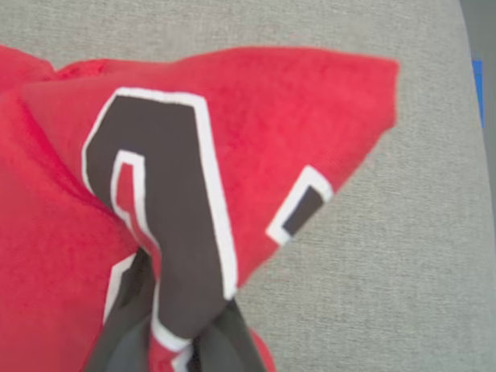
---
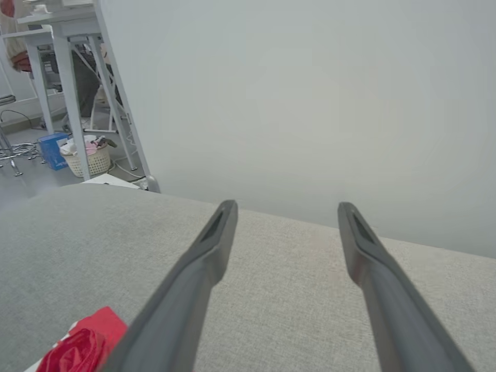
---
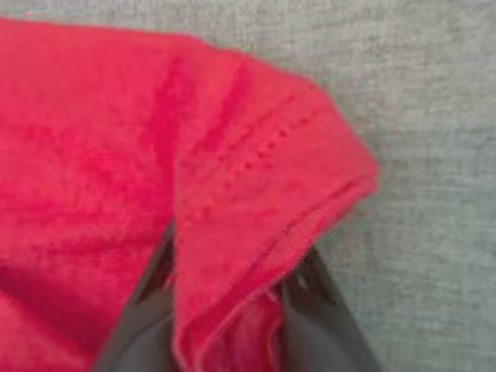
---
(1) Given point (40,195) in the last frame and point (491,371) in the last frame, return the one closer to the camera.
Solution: Point (491,371) in the last frame.
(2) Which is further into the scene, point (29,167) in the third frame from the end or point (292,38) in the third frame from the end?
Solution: Point (292,38) in the third frame from the end.
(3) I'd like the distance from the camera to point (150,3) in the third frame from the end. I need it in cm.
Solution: 25.4 cm.
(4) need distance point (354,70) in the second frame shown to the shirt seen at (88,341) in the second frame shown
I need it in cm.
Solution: 53.2 cm.
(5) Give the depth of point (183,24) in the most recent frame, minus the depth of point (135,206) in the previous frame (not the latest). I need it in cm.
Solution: -42.5 cm.
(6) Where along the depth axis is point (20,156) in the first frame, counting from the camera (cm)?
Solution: 13.3 cm.
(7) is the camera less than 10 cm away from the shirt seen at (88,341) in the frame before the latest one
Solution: No.
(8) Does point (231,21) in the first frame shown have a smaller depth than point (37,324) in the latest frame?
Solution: No.
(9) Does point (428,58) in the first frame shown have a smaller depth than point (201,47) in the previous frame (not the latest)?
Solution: Yes.
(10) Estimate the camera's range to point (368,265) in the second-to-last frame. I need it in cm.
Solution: 7.5 cm.
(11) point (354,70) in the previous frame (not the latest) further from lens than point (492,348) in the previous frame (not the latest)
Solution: Yes.
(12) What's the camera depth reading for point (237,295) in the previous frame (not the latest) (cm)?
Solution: 30.4 cm.
